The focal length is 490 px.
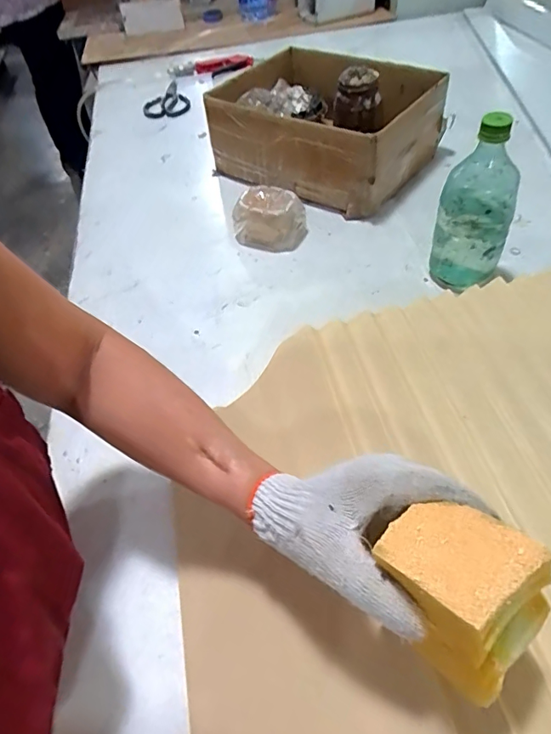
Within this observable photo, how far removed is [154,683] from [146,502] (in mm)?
149

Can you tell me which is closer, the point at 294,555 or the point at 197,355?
the point at 294,555

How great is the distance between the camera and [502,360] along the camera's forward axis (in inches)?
15.40

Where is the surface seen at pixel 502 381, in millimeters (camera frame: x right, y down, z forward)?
(177, 12, 380)

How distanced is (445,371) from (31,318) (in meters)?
0.306

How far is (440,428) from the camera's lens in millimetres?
363

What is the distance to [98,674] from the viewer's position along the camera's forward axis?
383 mm

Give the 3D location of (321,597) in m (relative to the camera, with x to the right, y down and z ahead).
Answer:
(0.031, 0.154, 0.324)

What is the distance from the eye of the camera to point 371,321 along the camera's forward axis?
43.6cm

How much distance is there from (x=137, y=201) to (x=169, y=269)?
0.771ft

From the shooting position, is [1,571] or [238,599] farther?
[238,599]

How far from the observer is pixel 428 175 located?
0.828 m

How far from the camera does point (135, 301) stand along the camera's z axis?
2.262 ft

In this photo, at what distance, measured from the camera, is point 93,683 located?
0.379 meters

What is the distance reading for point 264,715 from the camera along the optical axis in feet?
1.057

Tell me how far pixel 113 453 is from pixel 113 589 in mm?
141

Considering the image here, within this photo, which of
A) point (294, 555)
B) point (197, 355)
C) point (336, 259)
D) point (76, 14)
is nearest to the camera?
point (294, 555)

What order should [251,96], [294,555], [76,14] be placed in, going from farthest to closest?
[76,14] > [251,96] > [294,555]

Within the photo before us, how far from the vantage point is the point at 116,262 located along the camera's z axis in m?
0.747

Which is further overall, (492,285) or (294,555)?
(492,285)

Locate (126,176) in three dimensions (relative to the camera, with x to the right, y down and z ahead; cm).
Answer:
(-28.3, -36.1, 92.0)

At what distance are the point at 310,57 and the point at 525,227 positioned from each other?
484 millimetres

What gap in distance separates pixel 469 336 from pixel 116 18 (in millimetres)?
1669
